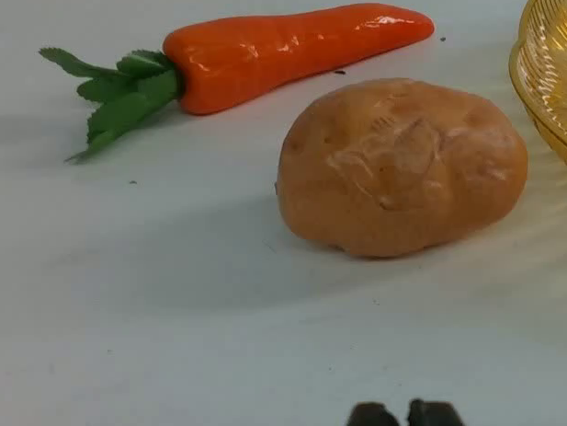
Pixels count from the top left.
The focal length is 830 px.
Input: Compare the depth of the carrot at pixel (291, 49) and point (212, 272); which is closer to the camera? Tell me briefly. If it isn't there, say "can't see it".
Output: Point (212, 272).
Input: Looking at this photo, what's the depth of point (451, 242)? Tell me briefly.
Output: I'd say 12.7 inches.
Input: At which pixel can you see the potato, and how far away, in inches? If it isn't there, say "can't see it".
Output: (402, 166), 11.1 inches
